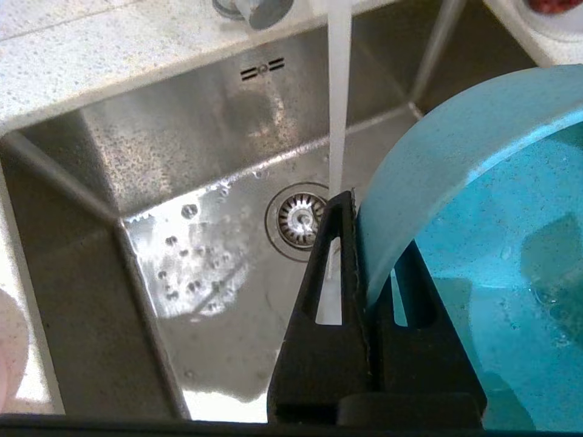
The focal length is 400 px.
What's the z-distance of the spot at column 471, row 66 from the camera?
=> Approx. 47.1 cm
In the actual world, the spot at column 259, row 187 is how far from the spot at column 82, row 361?
=> Approx. 31.8 cm
The spot at column 277, row 274 is how far from the camera?
=> Approx. 53.0 cm
